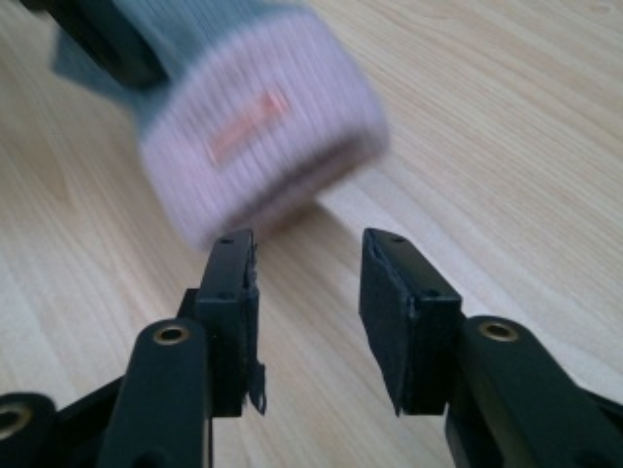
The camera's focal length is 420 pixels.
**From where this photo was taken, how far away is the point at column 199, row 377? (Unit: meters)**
0.059 m

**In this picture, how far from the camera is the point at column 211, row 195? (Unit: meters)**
0.139 m

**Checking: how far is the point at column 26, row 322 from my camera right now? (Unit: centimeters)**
17.5 cm

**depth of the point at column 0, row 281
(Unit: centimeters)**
18.3 cm

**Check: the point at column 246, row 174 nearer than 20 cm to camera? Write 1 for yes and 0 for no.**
1

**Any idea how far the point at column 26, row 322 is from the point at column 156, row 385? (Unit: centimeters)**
15.9 cm

